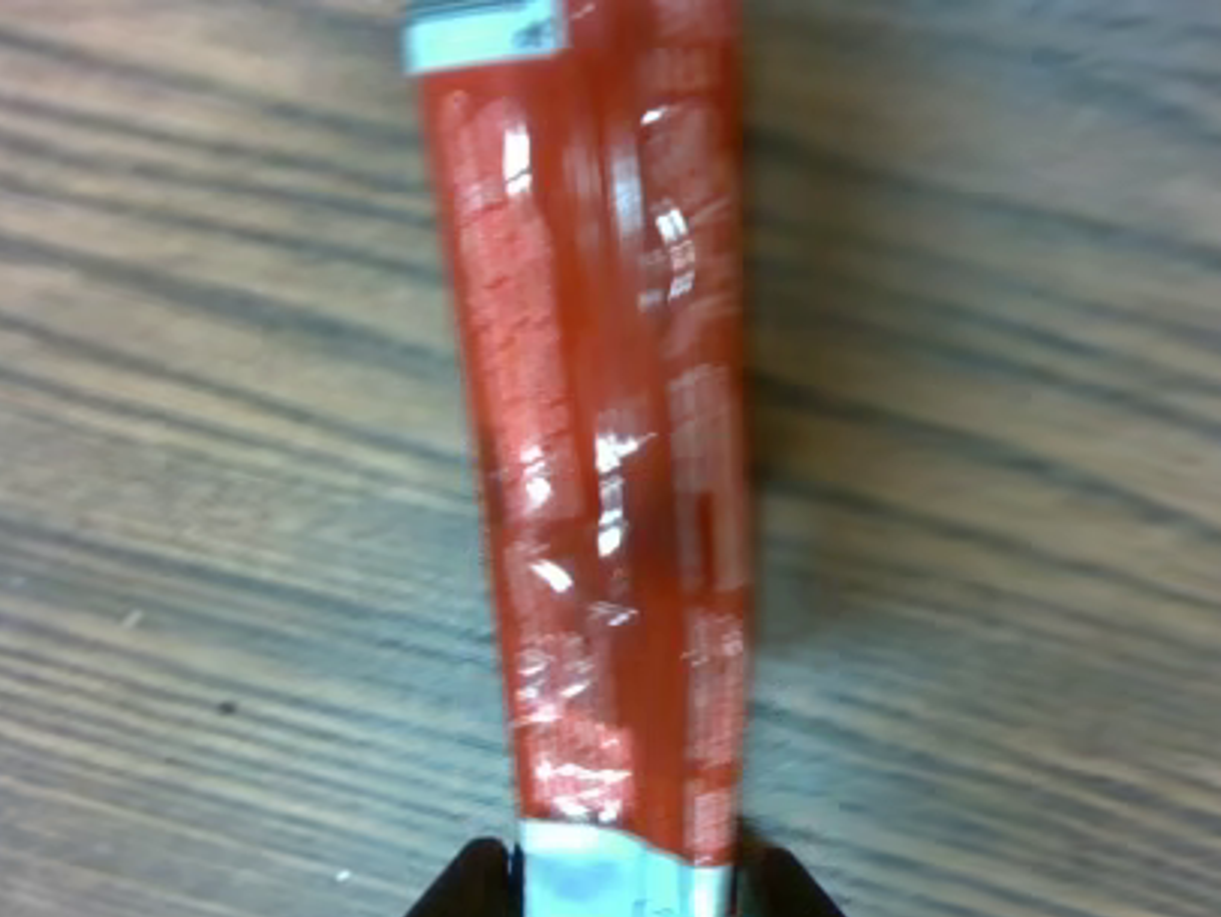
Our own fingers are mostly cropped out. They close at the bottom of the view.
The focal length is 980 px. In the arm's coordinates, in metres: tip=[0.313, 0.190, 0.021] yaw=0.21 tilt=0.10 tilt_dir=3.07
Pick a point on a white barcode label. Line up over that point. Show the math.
White barcode label: pixel (624, 903)
Spot straight below the gripper: (649, 804)
Offset right in the image ≈ -0.003 m
Offset up in the image ≈ -0.012 m
Image right, in the arm's axes = (cos(yaw), sin(yaw)) = (cos(0.21), sin(0.21)) = (0.978, 0.208)
Image up, in the arm's axes = (-sin(yaw), cos(yaw)) = (-0.208, 0.978)
Move = offset right × image right + offset up × image up = -0.003 × (0.978, 0.208) + (-0.012) × (-0.208, 0.978) = (0.000, -0.012) m
Target = tip + move = (0.313, 0.190) + (0.000, -0.012) = (0.313, 0.178) m
Distance to move = √(0.000² + (-0.012)²) = 0.012 m
Lined up already (within 0.02 m)? 0.012 < 0.02, so yes
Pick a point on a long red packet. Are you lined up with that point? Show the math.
Long red packet: pixel (575, 88)
Spot straight below the gripper: (649, 804)
Offset right in the image ≈ -0.008 m
Offset up in the image ≈ 0.072 m
Image right, in the arm's axes = (cos(yaw), sin(yaw)) = (cos(0.21), sin(0.21)) = (0.978, 0.208)
Image up, in the arm's axes = (-sin(yaw), cos(yaw)) = (-0.208, 0.978)
Move = offset right × image right + offset up × image up = -0.008 × (0.978, 0.208) + 0.072 × (-0.208, 0.978) = (-0.023, 0.069) m
Target = tip + move = (0.313, 0.190) + (-0.023, 0.069) = (0.290, 0.259) m
Distance to move = √((-0.023)² + 0.069²) = 0.073 m
Lined up (within 0.02 m)? 0.073 ≥ 0.02, so no
